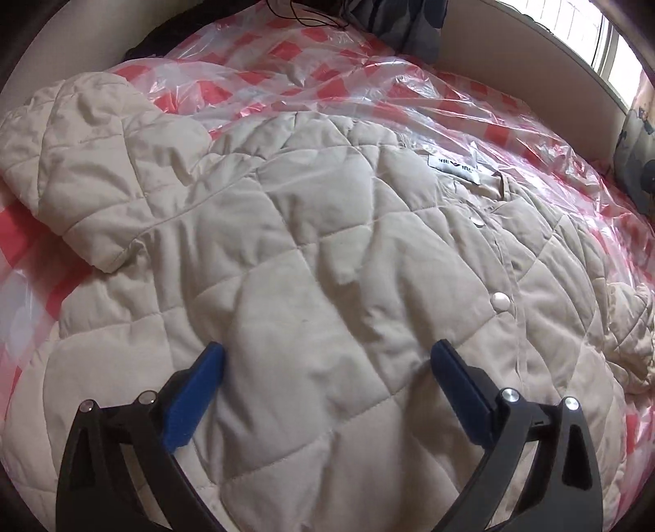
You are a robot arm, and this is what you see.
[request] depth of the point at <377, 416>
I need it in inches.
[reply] 3.8 inches from the camera.
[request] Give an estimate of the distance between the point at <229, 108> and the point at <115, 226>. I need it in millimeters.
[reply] Straight line: 283 millimeters.
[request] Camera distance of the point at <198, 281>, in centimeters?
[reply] That's 12.4 centimeters.
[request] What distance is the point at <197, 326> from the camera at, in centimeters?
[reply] About 11.0 centimeters from the camera.
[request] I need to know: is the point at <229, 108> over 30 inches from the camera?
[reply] No.
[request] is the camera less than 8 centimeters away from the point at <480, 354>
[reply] No.
